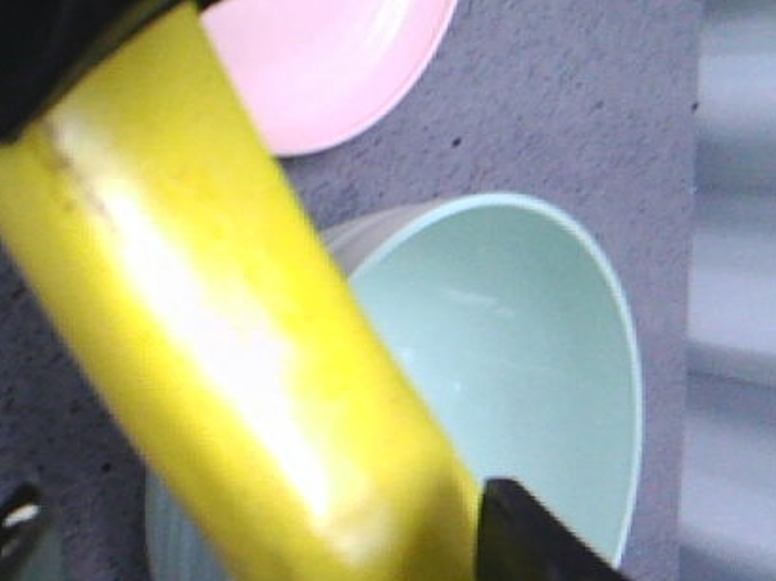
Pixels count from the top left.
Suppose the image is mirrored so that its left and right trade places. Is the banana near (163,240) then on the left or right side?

Right

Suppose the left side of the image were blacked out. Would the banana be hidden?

Yes

